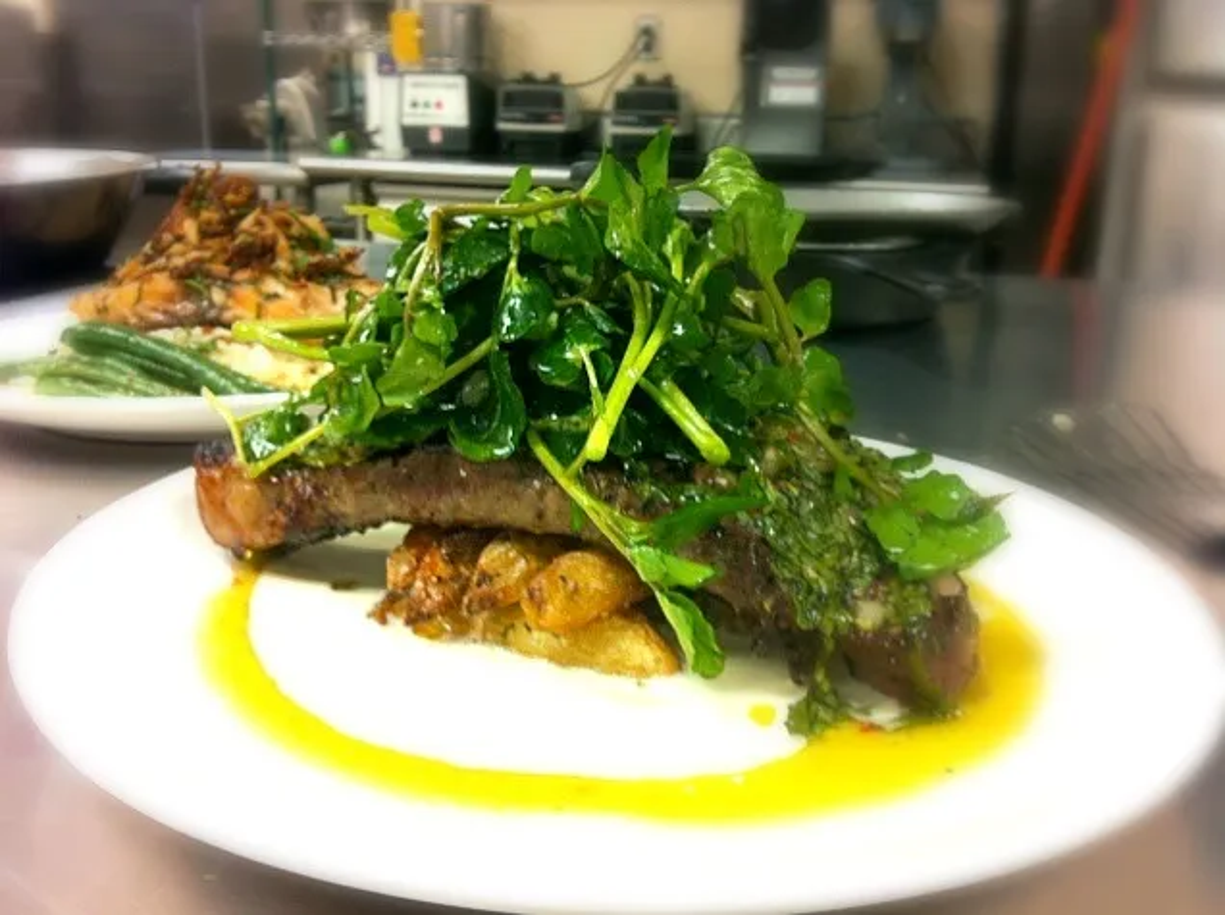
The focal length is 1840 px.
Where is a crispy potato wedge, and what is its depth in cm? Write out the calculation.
Location: (584, 642)
Endpoints: (470, 628), (675, 655)
Span in pixels = sqrt((675 - 470)^2 + (655 - 628)^2) = 207 px
Real span: about 5.1 cm
Distance = focal length * real span / span in pixels = 1840 * 5.1 / 207 = 45.3 cm
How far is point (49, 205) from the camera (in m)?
0.745
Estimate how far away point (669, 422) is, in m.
0.459
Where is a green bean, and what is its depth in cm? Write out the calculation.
Location: (160, 355)
Endpoints: (66, 328), (274, 392)
Span in pixels = sqrt((274 - 66)^2 + (392 - 328)^2) = 218 px
Real span: about 7.2 cm
Distance = focal length * real span / span in pixels = 1840 * 7.2 / 218 = 60.8 cm
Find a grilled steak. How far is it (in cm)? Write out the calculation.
Location: (547, 507)
Endpoints: (195, 461), (975, 646)
Span in pixels = sqrt((975 - 195)^2 + (646 - 461)^2) = 802 px
Real span: about 20.6 cm
Distance = focal length * real span / span in pixels = 1840 * 20.6 / 802 = 47.3 cm
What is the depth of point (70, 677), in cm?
42.8
